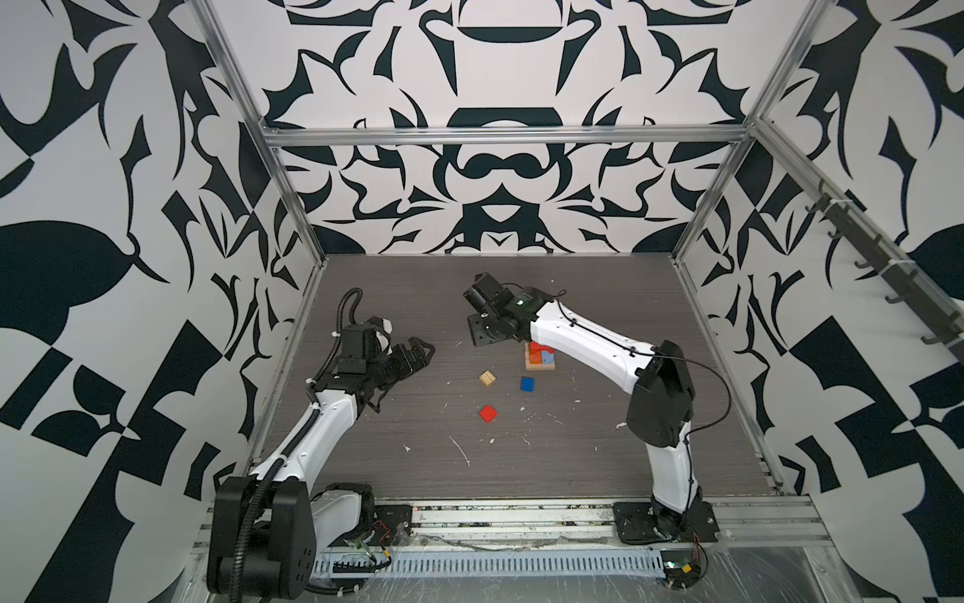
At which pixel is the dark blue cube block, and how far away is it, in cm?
(529, 384), 94.9 cm
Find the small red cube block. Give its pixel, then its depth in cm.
(488, 413), 89.6 cm
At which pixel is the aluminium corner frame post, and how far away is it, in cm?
(306, 224), 116.7 cm
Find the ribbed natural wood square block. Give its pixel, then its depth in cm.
(487, 377), 94.7 cm
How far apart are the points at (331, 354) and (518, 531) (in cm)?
49.8
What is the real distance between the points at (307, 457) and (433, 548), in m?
0.408
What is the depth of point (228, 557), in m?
0.407
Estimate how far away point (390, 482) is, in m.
0.811
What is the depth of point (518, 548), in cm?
73.0
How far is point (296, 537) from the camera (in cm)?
41.9
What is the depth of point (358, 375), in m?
0.637
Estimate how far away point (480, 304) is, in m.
0.690
